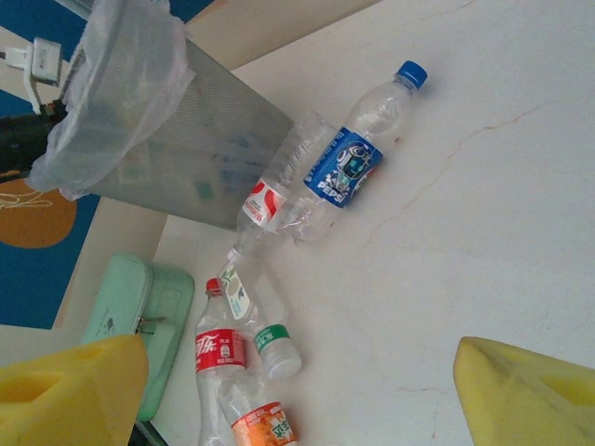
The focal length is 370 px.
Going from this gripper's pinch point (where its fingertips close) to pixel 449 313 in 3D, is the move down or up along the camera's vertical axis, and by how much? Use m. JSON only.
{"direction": "down", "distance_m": 0.044}

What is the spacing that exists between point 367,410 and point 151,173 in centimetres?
34.7

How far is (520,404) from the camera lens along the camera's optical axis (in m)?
0.07

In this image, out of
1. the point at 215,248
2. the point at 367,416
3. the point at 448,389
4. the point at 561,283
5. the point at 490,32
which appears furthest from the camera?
the point at 215,248

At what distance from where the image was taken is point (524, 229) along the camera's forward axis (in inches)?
11.45

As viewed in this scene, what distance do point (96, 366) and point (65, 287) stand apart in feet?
2.61

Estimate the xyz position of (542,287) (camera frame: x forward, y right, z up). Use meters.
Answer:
(0.270, 0.184, -0.048)

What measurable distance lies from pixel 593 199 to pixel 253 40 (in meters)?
0.64

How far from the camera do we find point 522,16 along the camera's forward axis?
35.2cm

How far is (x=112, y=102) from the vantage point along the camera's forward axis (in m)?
0.36

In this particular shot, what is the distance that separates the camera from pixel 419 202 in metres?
0.37

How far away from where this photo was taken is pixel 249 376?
0.41 meters

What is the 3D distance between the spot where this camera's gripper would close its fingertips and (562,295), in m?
0.25

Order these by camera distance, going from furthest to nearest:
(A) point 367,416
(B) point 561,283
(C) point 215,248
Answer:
(C) point 215,248
(A) point 367,416
(B) point 561,283

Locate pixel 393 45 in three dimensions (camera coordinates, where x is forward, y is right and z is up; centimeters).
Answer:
(46.8, 12.6, 22.8)

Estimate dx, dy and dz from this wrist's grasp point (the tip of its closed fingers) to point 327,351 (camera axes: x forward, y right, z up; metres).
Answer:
(0.296, 0.033, -0.104)

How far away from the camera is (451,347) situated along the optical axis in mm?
302

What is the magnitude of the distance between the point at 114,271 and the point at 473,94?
0.64 metres

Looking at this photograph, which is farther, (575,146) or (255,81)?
(255,81)

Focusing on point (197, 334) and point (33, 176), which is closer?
point (33, 176)

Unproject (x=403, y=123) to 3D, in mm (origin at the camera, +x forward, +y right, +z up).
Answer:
(403, 118, 111)

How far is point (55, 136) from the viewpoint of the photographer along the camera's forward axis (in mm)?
355

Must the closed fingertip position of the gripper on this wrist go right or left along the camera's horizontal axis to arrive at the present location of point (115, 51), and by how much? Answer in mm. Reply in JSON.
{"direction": "left", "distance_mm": 174}

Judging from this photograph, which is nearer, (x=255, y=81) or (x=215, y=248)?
(x=215, y=248)

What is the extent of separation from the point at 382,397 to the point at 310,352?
0.325 feet

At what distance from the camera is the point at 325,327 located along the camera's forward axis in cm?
40.2

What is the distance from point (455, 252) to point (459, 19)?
270 mm
